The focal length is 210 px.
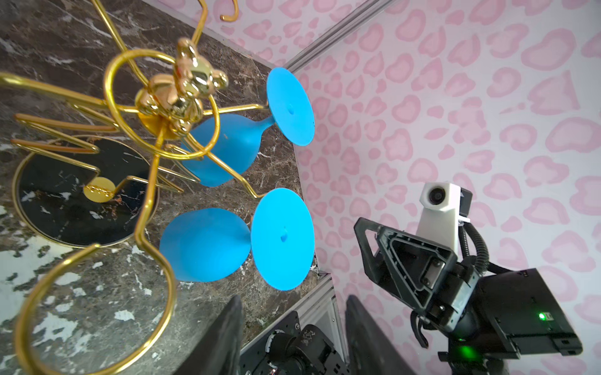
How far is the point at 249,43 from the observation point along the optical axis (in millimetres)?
651

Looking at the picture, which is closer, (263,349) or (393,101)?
(263,349)

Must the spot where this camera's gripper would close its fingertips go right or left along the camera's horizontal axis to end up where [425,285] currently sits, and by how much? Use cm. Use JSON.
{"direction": "right", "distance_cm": 13.1}

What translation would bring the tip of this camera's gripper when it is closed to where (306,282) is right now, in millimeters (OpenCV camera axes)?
(40, 228, 559)

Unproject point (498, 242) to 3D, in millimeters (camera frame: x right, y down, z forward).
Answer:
(482, 123, 495)

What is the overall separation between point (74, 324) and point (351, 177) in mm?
677

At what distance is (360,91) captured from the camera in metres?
0.664

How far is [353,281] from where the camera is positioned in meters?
0.726

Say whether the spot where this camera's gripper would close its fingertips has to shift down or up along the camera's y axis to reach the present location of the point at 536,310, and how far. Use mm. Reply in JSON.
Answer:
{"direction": "down", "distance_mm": 59}

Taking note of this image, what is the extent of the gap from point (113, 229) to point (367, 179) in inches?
24.61

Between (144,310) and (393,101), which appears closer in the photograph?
(144,310)

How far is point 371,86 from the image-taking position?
0.641 meters

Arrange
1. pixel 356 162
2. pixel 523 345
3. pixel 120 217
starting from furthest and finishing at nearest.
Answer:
pixel 356 162 → pixel 120 217 → pixel 523 345

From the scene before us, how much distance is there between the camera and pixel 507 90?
18.37 inches

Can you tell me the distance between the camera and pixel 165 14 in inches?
18.12

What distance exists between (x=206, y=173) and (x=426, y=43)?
63.1cm

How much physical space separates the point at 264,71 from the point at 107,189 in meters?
0.548

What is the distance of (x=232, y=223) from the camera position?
0.229 metres

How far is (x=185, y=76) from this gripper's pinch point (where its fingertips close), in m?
0.121

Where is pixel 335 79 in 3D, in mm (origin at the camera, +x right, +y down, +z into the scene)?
(142, -342, 710)

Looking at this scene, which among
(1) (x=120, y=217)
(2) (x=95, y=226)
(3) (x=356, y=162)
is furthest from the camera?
(3) (x=356, y=162)

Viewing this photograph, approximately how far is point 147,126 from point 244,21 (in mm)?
590

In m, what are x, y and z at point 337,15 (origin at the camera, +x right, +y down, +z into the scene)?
(0.129, -0.476, 0.620)

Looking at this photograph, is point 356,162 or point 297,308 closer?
point 297,308

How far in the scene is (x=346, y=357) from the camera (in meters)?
0.734

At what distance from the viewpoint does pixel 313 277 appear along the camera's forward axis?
0.688 metres

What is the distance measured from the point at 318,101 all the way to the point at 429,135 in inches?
14.71
